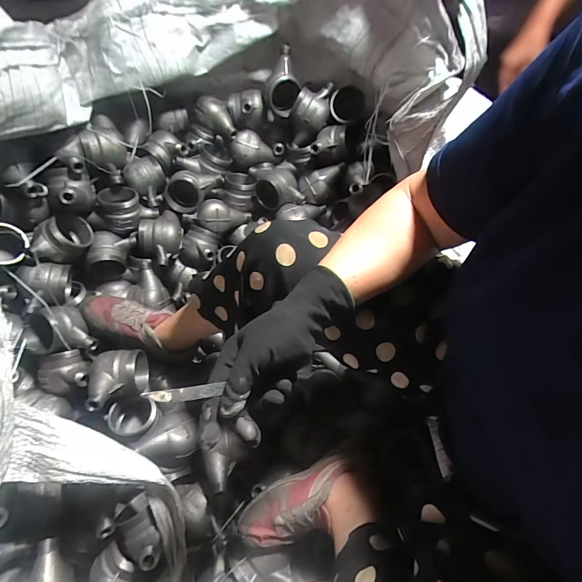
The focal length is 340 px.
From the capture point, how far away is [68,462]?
0.431 meters

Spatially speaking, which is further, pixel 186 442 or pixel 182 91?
pixel 182 91

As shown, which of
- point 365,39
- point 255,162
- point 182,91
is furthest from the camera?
point 255,162

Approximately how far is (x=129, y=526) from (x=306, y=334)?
1.396ft

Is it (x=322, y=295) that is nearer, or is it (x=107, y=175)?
(x=322, y=295)

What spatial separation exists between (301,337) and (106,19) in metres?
0.605

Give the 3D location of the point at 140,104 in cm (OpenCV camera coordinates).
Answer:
(-29.6, -36.7, 67.4)

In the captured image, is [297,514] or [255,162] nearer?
[297,514]

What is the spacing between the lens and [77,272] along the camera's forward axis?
71.5 cm

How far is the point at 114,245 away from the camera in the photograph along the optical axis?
2.336 ft

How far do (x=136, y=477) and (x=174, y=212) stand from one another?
54.1 cm

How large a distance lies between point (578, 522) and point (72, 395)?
0.726 m

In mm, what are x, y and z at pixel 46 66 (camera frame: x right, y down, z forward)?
(-374, -344, 524)

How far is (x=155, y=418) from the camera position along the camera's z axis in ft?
2.080

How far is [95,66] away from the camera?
2.006 feet

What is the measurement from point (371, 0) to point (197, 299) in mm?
603

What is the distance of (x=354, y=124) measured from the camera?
780mm

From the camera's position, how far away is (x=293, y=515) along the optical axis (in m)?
0.503

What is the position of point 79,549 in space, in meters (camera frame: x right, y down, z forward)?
(-0.329, 0.403, 0.533)

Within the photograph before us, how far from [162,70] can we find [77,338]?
0.542 metres

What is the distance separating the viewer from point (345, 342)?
0.442m

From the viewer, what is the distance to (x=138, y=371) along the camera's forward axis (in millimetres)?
633

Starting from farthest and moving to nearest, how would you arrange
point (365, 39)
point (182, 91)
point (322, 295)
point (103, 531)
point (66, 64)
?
point (182, 91) > point (365, 39) > point (66, 64) > point (103, 531) > point (322, 295)
